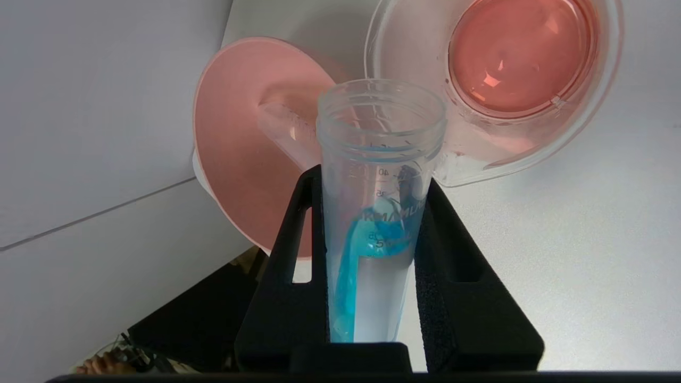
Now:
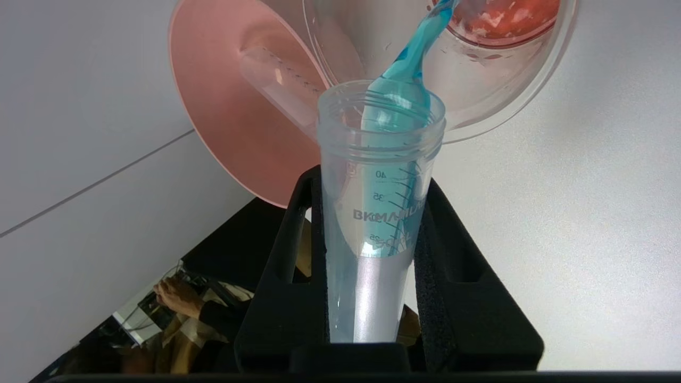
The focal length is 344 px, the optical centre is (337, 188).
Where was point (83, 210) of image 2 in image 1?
[50, 251]
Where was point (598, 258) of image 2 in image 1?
[595, 327]
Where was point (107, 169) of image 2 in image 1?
[89, 209]
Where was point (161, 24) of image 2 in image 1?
[182, 76]
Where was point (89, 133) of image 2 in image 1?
[84, 168]
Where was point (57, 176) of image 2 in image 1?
[36, 209]
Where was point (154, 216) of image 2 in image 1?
[121, 270]
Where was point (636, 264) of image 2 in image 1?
[632, 334]
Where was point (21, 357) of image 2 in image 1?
out of view
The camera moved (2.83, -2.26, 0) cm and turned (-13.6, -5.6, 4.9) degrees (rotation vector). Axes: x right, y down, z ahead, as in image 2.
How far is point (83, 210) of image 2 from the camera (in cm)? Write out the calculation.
Match in image 1: (50, 251)
Lens distortion: small
Without the rotation = (50, 251) rotated by (13.6, 5.6, -4.9) degrees = (110, 188)
Disparity in x = 110 - 83 = 27 px
Pixels from centre = 110 - 337 = -227 px
Depth = (focal length * move right - pixels from centre * move ahead) / disparity = (344 * 2.83 - (-227) * 0) / 27 = (973.52 - 0) / 27 = 973.52 / 27 = 36.1 cm
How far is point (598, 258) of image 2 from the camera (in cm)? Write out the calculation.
Match in image 1: (595, 327)
Lens distortion: small
Without the rotation = (595, 327) rotated by (13.6, 5.6, -4.9) degrees = (642, 222)
Disparity in x = 642 - 598 = 44 px
Pixels from centre = 642 - 337 = 305 px
Depth = (focal length * move right - pixels from centre * move ahead) / disparity = (344 * 2.83 - 305 * 0) / 44 = (973.52 - 0) / 44 = 973.52 / 44 = 22.1 cm
